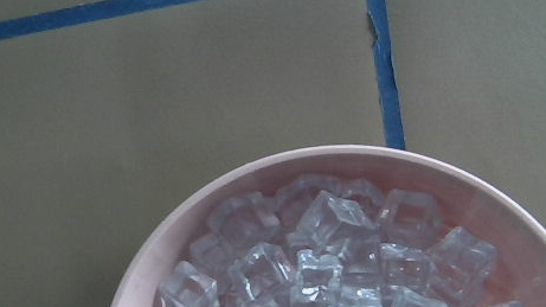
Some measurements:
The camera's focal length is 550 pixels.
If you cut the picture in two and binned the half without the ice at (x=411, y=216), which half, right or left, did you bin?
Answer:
Left.
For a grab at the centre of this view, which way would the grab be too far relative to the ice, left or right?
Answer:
Left.
